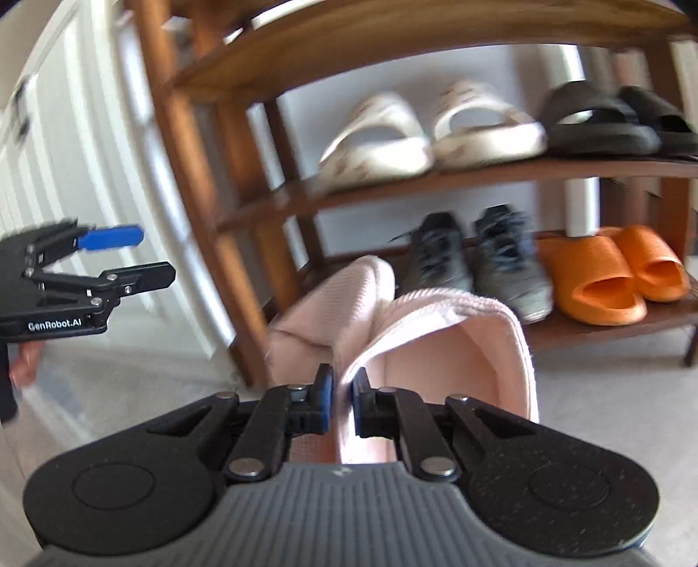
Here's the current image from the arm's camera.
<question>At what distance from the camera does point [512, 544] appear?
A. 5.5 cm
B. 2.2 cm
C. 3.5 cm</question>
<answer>C. 3.5 cm</answer>
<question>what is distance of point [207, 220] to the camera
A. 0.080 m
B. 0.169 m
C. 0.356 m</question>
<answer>C. 0.356 m</answer>
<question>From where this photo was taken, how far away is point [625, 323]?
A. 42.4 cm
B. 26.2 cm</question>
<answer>B. 26.2 cm</answer>
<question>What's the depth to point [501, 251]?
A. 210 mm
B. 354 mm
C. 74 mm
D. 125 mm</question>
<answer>B. 354 mm</answer>
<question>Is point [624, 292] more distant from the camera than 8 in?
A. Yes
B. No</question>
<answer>A. Yes</answer>
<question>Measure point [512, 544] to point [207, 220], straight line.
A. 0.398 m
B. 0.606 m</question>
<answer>A. 0.398 m</answer>
